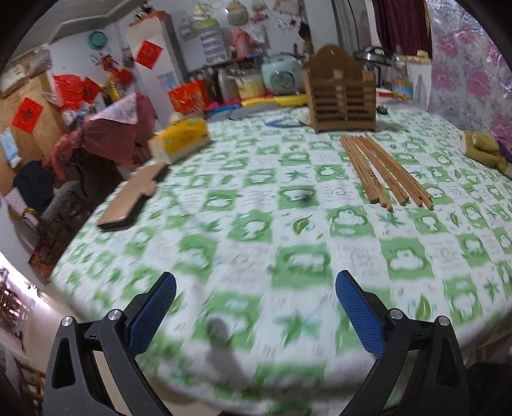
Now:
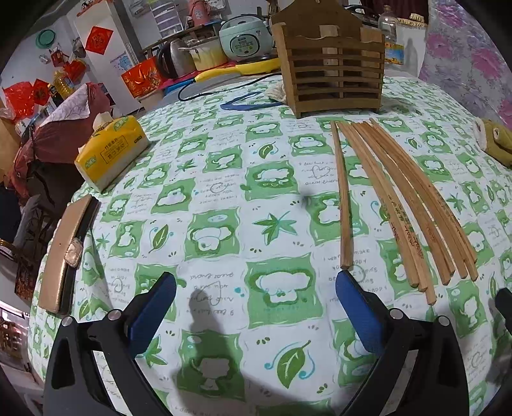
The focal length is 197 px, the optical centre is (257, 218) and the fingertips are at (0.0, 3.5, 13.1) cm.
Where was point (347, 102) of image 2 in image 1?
[351, 124]
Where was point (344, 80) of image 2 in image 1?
[347, 108]
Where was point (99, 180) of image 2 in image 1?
[173, 154]
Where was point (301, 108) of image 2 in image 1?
[319, 127]
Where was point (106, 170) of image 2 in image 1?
[179, 149]
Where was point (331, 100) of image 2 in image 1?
[339, 122]
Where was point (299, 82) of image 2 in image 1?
[318, 109]
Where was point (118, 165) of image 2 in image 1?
[188, 149]
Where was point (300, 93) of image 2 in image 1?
[319, 116]
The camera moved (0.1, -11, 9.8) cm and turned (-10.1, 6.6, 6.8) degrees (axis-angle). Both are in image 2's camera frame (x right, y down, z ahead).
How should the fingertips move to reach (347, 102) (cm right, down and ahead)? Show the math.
Same point in image 1: (351, 124)
Lens distortion: too large to triangulate
Depth by eye ≈ 22.4 cm
Right of the camera ≈ 12.9 cm
Down from the camera ≈ -16.5 cm
From the fingertips = (right, down, depth) - fingertips = (12.9, -16.5, 22.4) - (0.0, 3.5, 13.1) = (12.9, -20.0, 9.3) cm
Would the fingertips close on that exact spot? no
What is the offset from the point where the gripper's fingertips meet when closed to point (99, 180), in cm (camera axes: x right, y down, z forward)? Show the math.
Same point in image 1: (173, 154)
Lens distortion: significant, but it mostly cancels in the depth
Without the rotation = (173, 154) rotated by (10.1, -6.6, -6.8) degrees = (126, 121)
Shift in y = 121 - 180 = -59 px
Pixels from centre = 121 - 218 = -97 px
Depth = (focal length * move down - pixels from centre * move ahead) / shift = (197 * (-11) - (-97) * 9.8) / (-59) = (-2167 - (-950.6)) / (-59) = -1216.4 / (-59) = 20.6 cm
Right of the camera ≈ -21.9 cm
Down from the camera ≈ -5.4 cm
From the fingertips = (right, down, depth) - fingertips = (-21.9, -5.4, 20.6) - (0.0, 3.5, 13.1) = (-21.9, -8.9, 7.5) cm
Would the fingertips close on that exact spot? no
